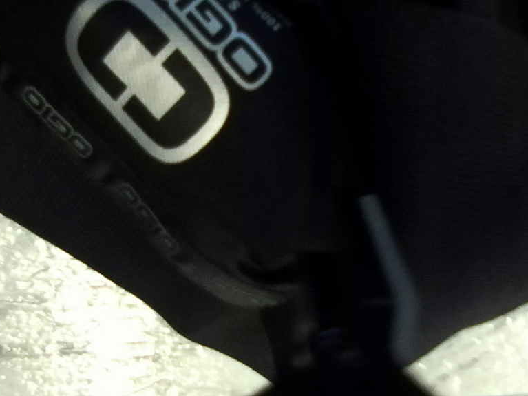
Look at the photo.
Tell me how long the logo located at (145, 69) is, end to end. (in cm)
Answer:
Roughly 3.8 cm
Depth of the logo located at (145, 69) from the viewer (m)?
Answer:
Roughly 0.153 m
